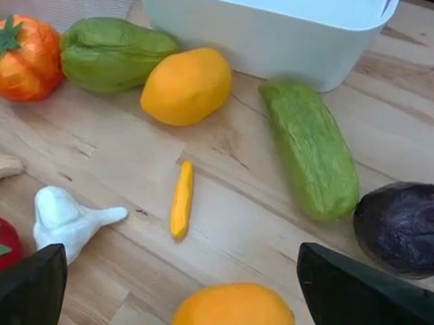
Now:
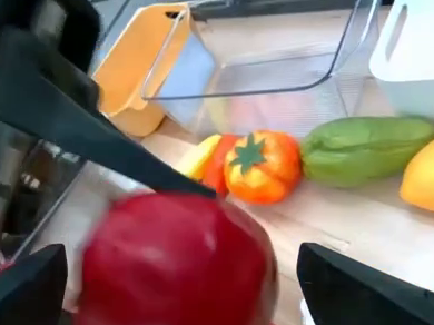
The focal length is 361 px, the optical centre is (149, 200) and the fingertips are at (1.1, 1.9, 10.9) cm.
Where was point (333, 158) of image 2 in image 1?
[86, 56]
